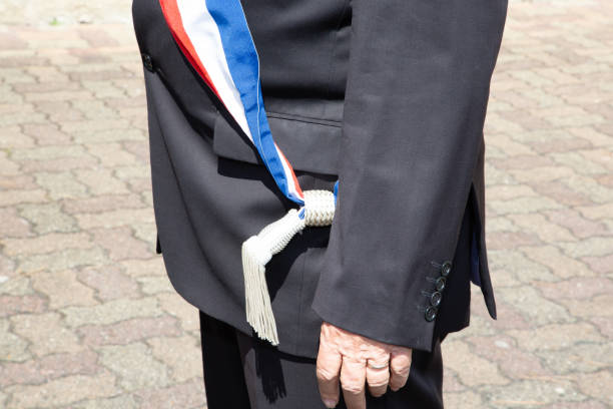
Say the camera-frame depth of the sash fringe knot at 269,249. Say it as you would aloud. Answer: one hundred thirty-three centimetres
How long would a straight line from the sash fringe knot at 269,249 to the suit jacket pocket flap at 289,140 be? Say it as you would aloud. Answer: twelve centimetres
